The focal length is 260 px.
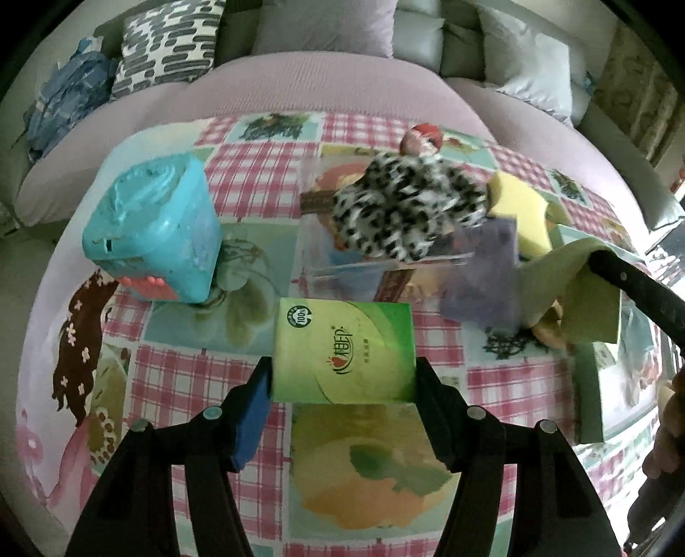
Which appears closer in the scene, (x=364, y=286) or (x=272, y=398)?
(x=272, y=398)

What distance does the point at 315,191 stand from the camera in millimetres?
149

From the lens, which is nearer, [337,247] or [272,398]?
[272,398]

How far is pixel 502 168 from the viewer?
288mm

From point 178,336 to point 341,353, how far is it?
131mm

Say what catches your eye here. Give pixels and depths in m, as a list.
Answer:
- checked counter [206,373]: 0.155 m
- flat green tissue pack [345,351]: 0.108 m

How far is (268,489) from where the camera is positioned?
126 mm

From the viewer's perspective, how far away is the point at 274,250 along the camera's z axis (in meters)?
0.203

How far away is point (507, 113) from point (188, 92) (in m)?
0.761

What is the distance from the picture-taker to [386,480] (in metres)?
0.133

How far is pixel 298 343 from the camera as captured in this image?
0.356ft

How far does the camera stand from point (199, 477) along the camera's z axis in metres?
0.047

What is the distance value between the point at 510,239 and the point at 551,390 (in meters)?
0.135

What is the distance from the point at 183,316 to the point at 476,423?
0.193m

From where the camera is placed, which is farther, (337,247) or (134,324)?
(134,324)

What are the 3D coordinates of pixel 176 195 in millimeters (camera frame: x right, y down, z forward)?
(-89, -54, 115)

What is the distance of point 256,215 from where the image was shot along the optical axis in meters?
0.217

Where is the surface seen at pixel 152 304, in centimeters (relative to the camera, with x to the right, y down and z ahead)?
(-15.3, 0.8, 17.3)
